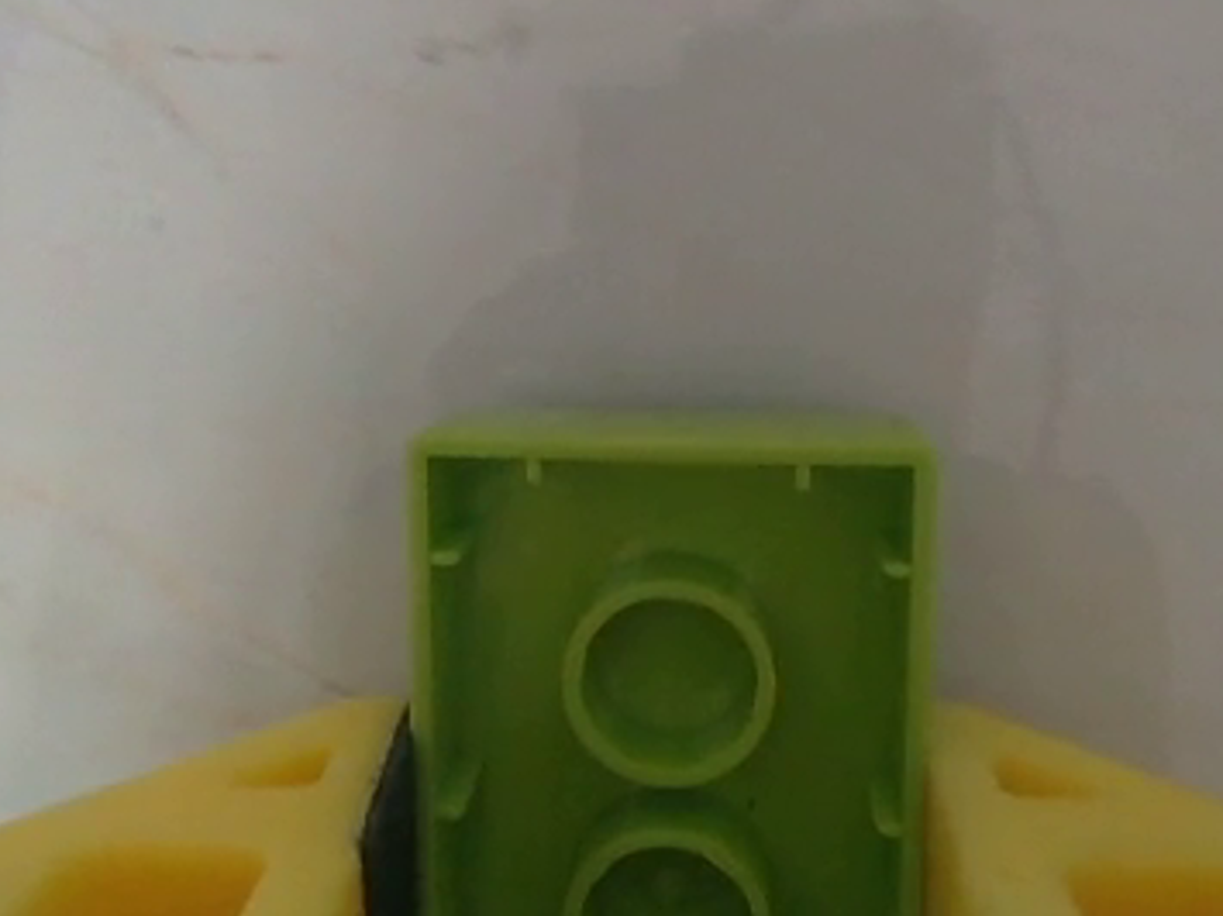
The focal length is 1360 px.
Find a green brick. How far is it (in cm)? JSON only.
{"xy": [673, 607], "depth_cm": 8.1}
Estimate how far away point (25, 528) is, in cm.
9.9
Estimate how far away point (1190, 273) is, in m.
0.09
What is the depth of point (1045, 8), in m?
0.09
